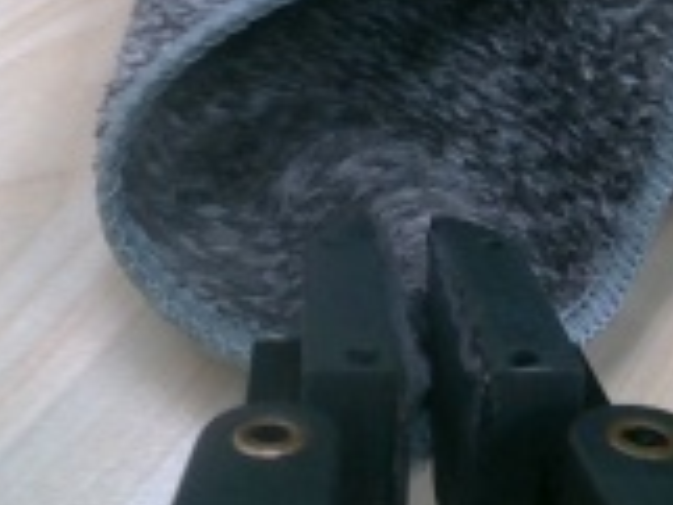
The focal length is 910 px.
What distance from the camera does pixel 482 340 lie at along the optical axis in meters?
0.079

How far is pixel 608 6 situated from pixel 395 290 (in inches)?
1.80

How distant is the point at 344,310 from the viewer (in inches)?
3.37

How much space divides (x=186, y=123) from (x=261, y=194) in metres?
0.015

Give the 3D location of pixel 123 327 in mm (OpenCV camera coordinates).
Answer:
(-34, 12, 142)

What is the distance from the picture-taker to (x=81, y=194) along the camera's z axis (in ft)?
0.508

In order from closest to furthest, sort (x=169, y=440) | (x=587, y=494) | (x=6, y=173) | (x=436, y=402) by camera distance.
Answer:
(x=587, y=494) → (x=436, y=402) → (x=169, y=440) → (x=6, y=173)

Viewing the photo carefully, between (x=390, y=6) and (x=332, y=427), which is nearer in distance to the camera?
(x=332, y=427)

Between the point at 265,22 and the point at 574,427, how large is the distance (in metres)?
0.084

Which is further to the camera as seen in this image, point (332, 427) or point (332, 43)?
point (332, 43)

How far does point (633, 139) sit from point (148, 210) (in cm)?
6.2

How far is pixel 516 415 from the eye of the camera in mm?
75

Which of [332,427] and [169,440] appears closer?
[332,427]

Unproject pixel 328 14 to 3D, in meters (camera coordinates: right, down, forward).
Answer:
(-0.001, -0.036, 0.138)

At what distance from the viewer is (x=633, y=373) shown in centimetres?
14.8

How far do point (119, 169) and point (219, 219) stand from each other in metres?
0.021

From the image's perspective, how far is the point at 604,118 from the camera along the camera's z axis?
113 millimetres

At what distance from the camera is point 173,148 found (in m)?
0.127

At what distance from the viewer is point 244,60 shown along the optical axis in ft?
0.437

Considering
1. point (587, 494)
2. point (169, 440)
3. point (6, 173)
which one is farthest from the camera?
point (6, 173)

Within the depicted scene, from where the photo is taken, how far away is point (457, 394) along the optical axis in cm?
8.1

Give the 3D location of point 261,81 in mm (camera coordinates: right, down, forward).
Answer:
(-11, -26, 136)

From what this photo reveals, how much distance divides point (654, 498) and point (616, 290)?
0.053 metres
